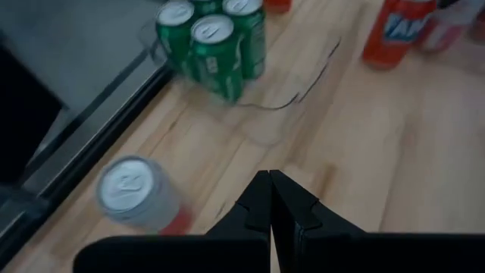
From the camera, how far is the green can near (216, 38)? Report lengths in centimeters. Don't use digits.
thirty centimetres
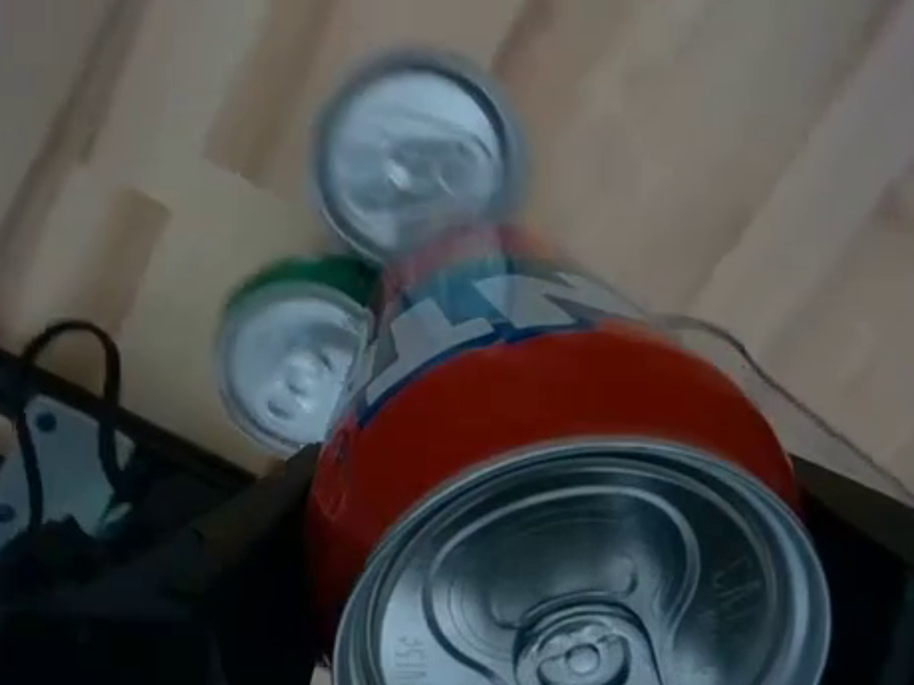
From the camera, how far is the silver can near (416, 137)? Report lengths in centimeters. Don't use digits.
seventeen centimetres
